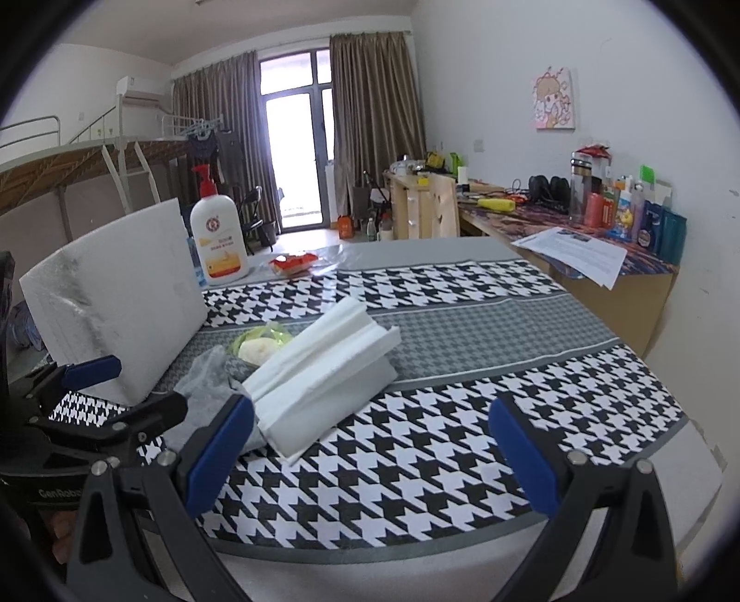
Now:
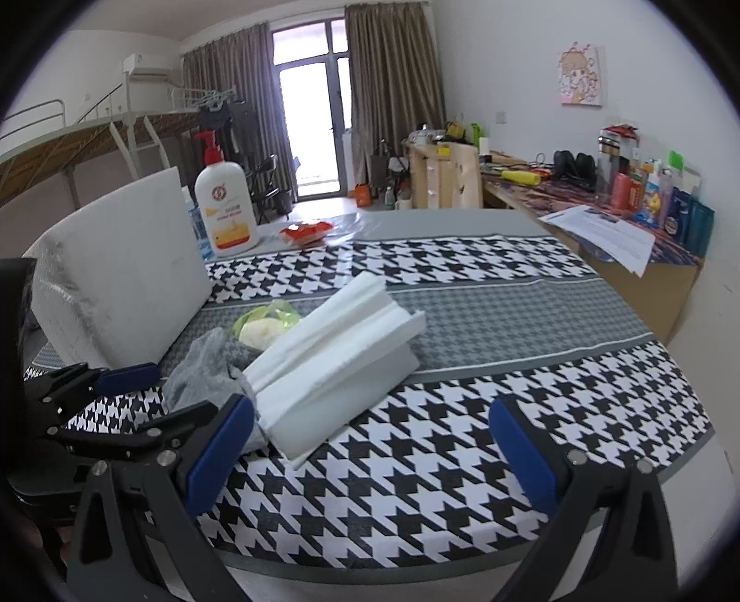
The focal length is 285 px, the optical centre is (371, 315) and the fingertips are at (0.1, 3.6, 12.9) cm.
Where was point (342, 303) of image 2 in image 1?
[329, 322]
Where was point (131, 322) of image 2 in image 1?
[136, 339]
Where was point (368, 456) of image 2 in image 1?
[355, 452]
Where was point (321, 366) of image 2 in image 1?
[312, 375]
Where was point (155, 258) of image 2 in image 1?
[158, 281]
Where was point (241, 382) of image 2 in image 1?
[241, 392]
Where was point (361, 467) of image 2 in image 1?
[349, 461]
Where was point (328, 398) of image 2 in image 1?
[318, 403]
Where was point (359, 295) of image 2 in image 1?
[344, 315]
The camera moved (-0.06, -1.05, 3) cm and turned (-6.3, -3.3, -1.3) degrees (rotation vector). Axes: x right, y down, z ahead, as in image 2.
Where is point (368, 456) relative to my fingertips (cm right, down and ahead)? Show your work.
Same point in image 1: (355, 452)
Lens distortion: small
Without the rotation = (355, 452) rotated by (6.3, 3.3, 1.3) degrees = (369, 415)
Disparity in y = 415 - 456 = -41 px
Pixels from centre = 415 - 315 = 100 px
Depth = (focal length · move down - pixels from centre · move ahead) / disparity = (285 · (-1.05) - 100 · 3) / (-41) = (-299.25 - 300) / (-41) = -599.25 / (-41) = 14.6 cm
Right of the camera ≈ -0.1 cm
Down from the camera ≈ 7.9 cm
Offset = (right, down, depth) - fingertips = (-0.1, 7.9, 14.6) - (0.1, 3.6, 12.9) = (-0.2, 4.3, 1.7) cm
Would the fingertips close on that exact spot? no
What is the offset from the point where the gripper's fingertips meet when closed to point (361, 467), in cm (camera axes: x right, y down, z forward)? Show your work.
Same point in image 1: (349, 461)
Lens distortion: significant, but it mostly cancels in the depth
Without the rotation = (349, 461) rotated by (6.3, 3.3, 1.3) degrees = (363, 423)
Disparity in y = 423 - 467 = -44 px
Pixels from centre = 423 - 315 = 108 px
Depth = (focal length · move down - pixels from centre · move ahead) / disparity = (285 · (-1.05) - 108 · 3) / (-44) = (-299.25 - 324) / (-44) = -623.25 / (-44) = 14.2 cm
Right of the camera ≈ -0.5 cm
Down from the camera ≈ 8.4 cm
Offset = (right, down, depth) - fingertips = (-0.5, 8.4, 14.2) - (0.1, 3.6, 12.9) = (-0.6, 4.8, 1.3) cm
Would the fingertips close on that exact spot? no
